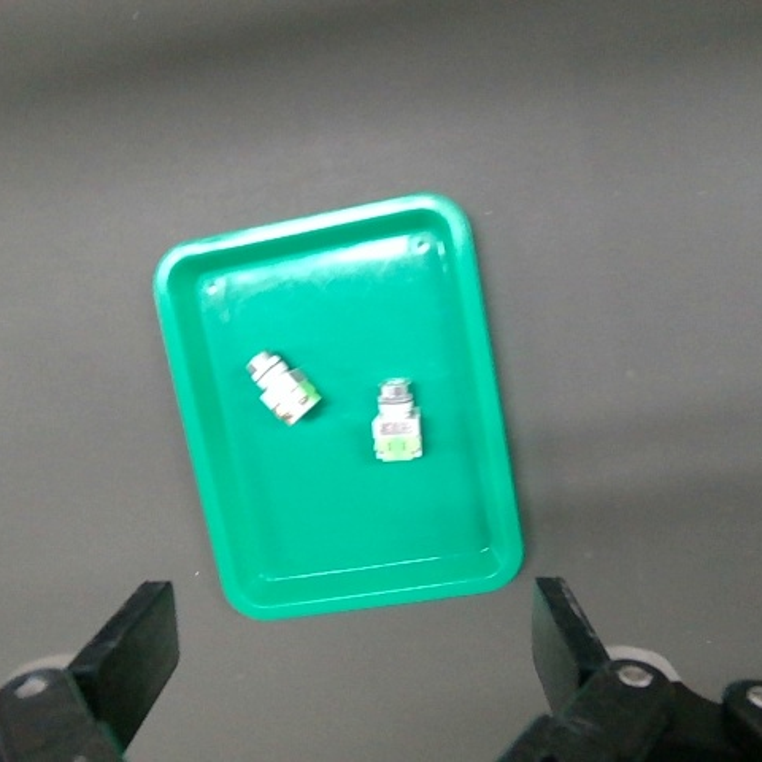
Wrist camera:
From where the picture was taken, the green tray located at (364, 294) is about 52.1 centimeters away.
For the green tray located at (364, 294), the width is 26.2 centimeters.
